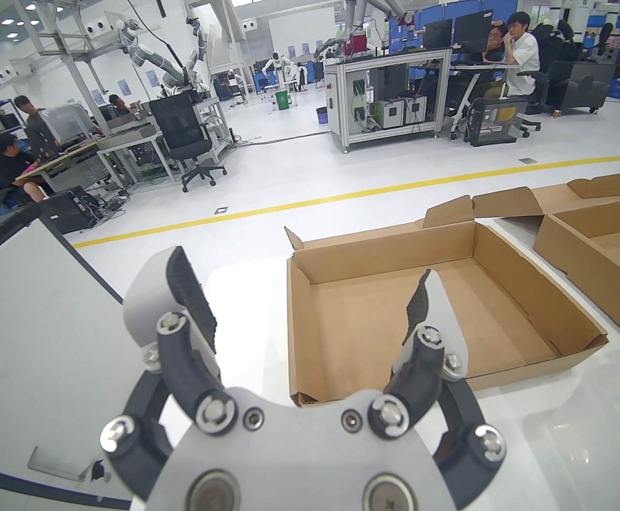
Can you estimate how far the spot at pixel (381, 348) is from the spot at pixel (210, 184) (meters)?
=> 3.07 m
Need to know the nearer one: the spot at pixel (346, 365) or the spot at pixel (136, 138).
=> the spot at pixel (346, 365)
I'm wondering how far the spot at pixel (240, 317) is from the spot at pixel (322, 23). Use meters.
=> 7.22 m
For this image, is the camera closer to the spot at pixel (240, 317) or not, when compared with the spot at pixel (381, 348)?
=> nope
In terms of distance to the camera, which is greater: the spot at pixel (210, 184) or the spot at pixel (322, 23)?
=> the spot at pixel (322, 23)
